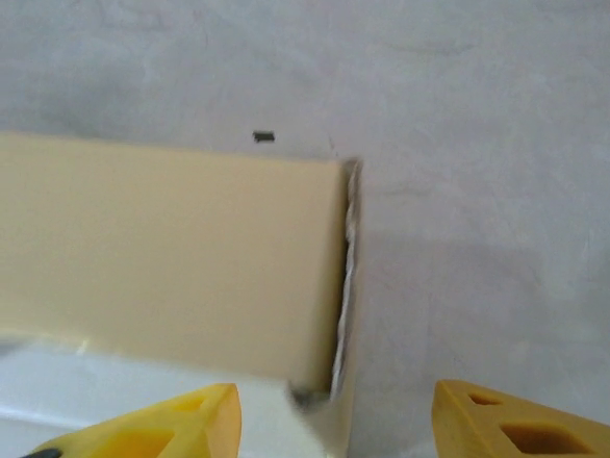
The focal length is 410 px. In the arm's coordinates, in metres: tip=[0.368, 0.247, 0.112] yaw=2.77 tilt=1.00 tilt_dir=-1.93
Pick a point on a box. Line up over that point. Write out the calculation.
Box: at (164, 273)
Spot straight below the gripper: (334, 405)
Offset right in the picture ≈ -0.024 m
Offset up in the picture ≈ 0.011 m
Picture right, in the arm's axes = (cos(yaw), sin(yaw)) = (cos(2.77), sin(2.77)) = (-0.932, 0.363)
Picture up, in the arm's axes = (-sin(yaw), cos(yaw)) = (-0.363, -0.932)
Move = offset right × picture right + offset up × picture up = -0.024 × (-0.932, 0.363) + 0.011 × (-0.363, -0.932) = (0.018, -0.019) m
New position = tip + move = (0.368, 0.247) + (0.018, -0.019) = (0.386, 0.228) m
Length of the move = √(0.018² + (-0.019)²) = 0.026 m
Lined up before moving (within 0.02 m)? 0.026 ≥ 0.02, so no
